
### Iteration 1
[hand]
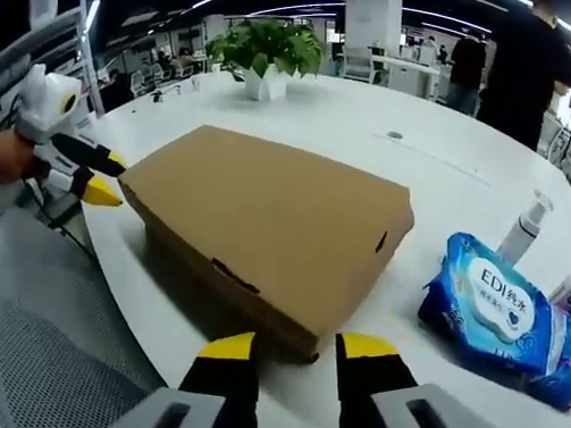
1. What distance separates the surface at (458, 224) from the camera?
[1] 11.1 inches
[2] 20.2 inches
[1]

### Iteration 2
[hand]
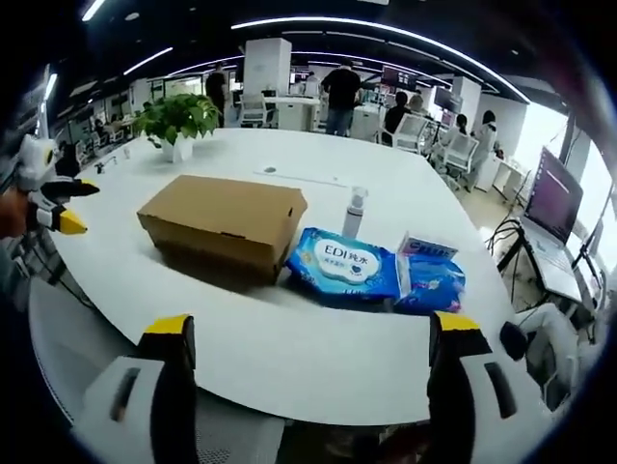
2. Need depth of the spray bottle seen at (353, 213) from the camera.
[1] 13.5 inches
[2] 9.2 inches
[1]
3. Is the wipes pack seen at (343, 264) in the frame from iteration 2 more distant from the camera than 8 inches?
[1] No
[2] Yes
[2]
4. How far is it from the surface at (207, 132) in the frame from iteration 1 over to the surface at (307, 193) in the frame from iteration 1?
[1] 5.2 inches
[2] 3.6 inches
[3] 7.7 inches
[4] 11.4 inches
[3]
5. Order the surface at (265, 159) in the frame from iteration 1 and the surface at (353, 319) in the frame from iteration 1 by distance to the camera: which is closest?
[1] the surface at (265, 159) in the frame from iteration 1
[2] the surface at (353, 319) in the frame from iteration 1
[2]
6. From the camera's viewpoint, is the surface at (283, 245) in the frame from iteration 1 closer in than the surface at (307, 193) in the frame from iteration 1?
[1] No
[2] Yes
[2]
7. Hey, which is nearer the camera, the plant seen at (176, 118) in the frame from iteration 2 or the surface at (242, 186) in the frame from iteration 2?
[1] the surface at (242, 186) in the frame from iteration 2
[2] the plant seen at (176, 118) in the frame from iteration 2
[1]
